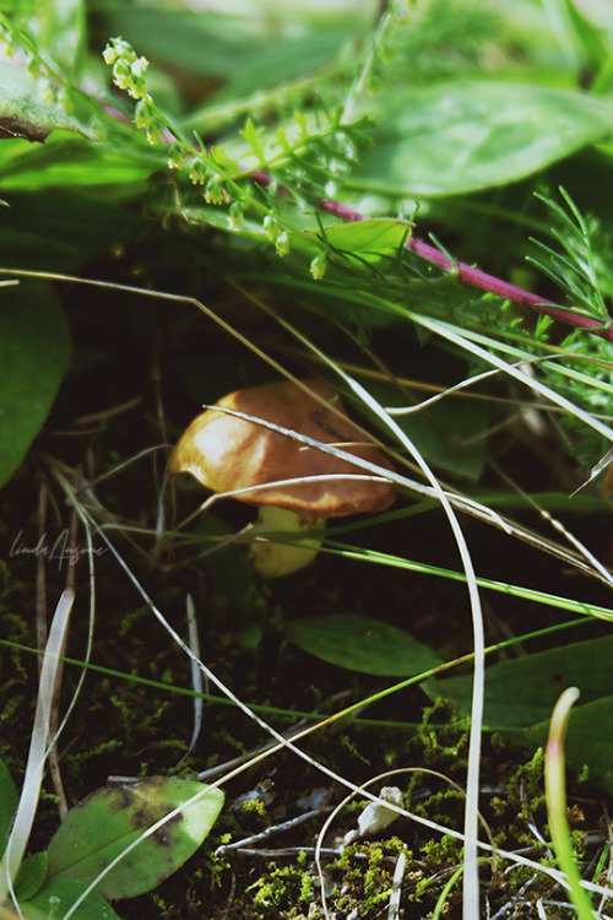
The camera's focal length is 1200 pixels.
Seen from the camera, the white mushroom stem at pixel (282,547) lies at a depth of 268 millimetres.
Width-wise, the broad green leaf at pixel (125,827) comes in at 20 millimetres.
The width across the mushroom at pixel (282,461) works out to 42 millimetres.
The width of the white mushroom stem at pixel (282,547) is 16 millimetres.
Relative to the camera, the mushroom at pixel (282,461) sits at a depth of 247 millimetres.
